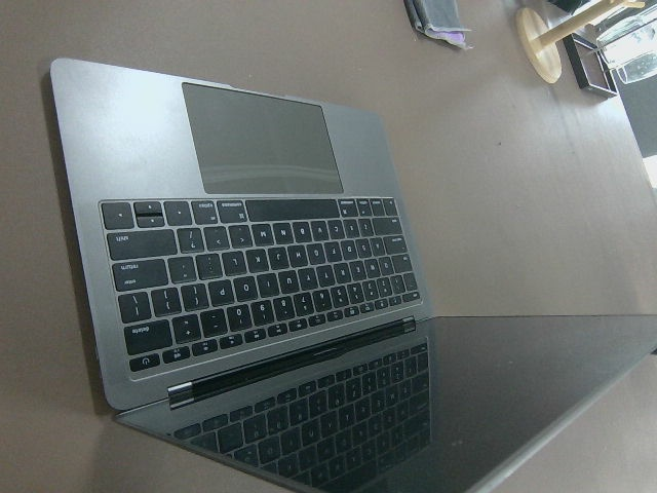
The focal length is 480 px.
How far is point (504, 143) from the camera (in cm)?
69.5
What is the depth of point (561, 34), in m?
0.867
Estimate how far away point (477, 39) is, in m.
0.733
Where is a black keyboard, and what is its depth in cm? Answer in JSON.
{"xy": [216, 276], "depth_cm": 32.0}
